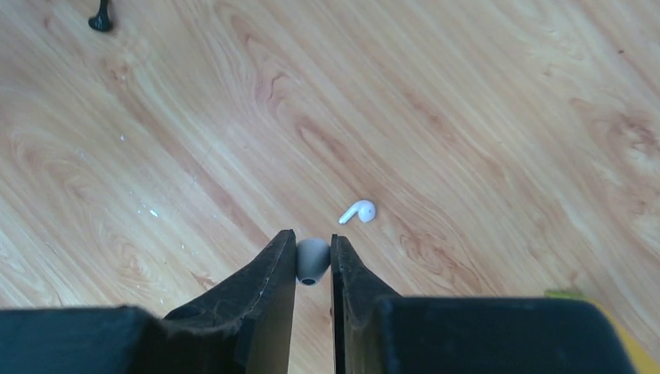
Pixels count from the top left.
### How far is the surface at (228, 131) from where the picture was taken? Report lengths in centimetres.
The surface at (228, 131) sits about 32.4 cm away.

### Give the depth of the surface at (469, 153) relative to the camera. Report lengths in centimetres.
Its depth is about 31.5 cm.

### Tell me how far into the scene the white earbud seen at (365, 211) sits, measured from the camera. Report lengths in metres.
Around 0.315 m.

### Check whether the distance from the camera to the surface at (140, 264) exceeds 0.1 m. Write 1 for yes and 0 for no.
1

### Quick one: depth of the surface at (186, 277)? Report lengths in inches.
13.2 in.

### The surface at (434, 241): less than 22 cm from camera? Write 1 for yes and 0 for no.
0

